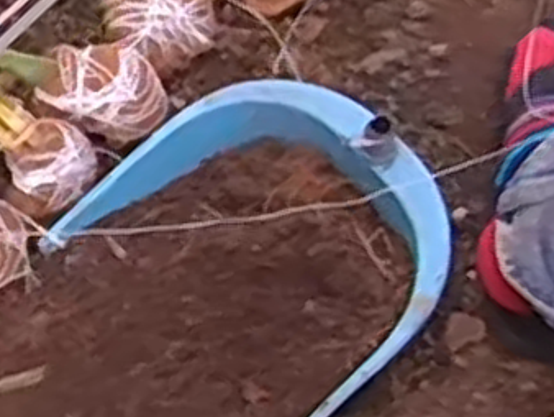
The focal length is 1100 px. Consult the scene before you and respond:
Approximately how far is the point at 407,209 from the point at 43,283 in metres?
0.274

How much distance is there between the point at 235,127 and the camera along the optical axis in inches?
32.13

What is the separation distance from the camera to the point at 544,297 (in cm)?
72.2

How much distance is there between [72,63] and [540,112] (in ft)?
1.123

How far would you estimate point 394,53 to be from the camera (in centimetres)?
93.9

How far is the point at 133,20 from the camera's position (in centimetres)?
87.8

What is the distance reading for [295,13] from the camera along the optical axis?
95.0 cm

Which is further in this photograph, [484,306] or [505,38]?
[505,38]

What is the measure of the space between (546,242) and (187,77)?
351mm

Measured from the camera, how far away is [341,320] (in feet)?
2.512

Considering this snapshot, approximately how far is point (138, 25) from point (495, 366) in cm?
38.0

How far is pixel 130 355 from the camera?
79.0 cm

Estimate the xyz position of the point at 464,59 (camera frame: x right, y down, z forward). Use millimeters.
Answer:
(157, -124, 940)

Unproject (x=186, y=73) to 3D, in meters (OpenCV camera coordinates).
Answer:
(-0.076, -0.113, 0.919)

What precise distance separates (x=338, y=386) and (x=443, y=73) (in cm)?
32.4

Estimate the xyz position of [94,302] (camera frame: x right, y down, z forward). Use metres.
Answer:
(-0.135, 0.069, 0.803)

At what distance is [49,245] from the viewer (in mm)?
818

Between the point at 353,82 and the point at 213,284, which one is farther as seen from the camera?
the point at 353,82

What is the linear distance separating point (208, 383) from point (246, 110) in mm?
199

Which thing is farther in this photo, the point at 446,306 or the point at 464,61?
the point at 464,61

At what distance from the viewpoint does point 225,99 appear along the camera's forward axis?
0.805 meters
